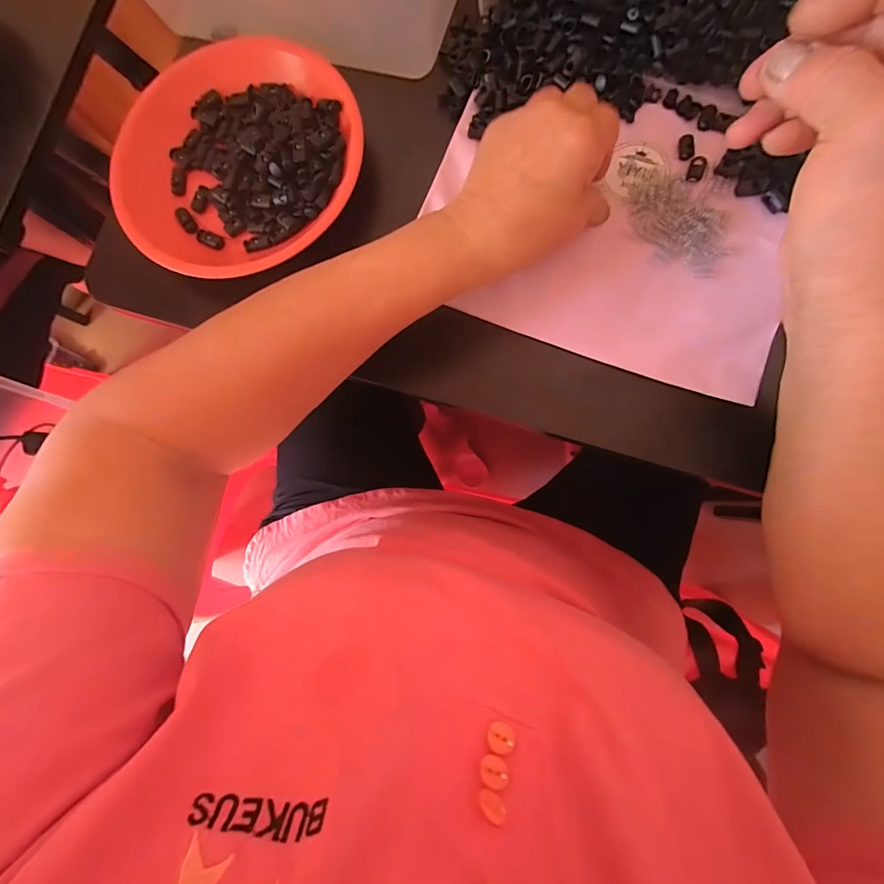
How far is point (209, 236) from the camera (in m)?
0.31
